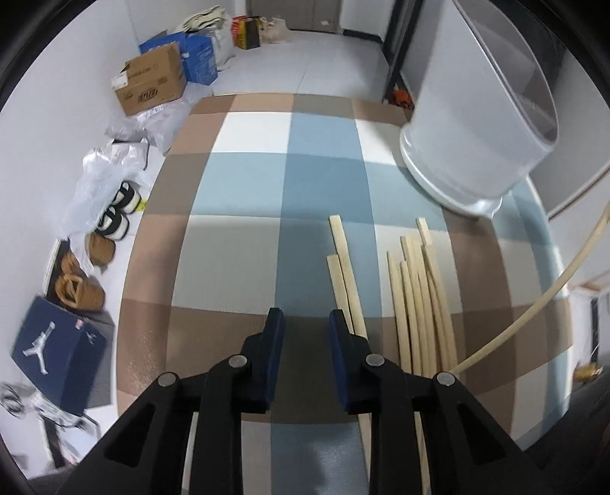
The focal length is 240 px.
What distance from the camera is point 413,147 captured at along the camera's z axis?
0.152 m

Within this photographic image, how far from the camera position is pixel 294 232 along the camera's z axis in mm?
147

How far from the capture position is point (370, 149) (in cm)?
18.2

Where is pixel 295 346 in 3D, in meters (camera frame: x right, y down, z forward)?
(-0.005, 0.047, 0.122)

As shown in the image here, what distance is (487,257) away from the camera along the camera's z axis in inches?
5.94

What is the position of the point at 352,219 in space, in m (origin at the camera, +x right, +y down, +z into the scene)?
(0.032, -0.027, 0.154)

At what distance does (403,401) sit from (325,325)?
0.242ft

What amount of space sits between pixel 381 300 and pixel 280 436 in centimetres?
9.9

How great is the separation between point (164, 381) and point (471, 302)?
0.183 metres

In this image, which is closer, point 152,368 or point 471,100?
point 471,100

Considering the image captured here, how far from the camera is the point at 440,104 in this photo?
0.345 ft

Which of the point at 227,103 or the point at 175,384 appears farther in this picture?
the point at 227,103

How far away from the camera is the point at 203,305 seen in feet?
0.413

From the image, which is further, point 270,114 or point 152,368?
point 270,114

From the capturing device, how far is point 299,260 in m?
0.141

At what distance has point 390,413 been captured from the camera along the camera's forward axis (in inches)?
2.05

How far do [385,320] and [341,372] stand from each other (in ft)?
0.201

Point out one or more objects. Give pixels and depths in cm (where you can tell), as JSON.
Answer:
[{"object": "checked tablecloth", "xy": [236, 244], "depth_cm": 14.2}, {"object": "blue shoebox", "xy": [57, 350]}]
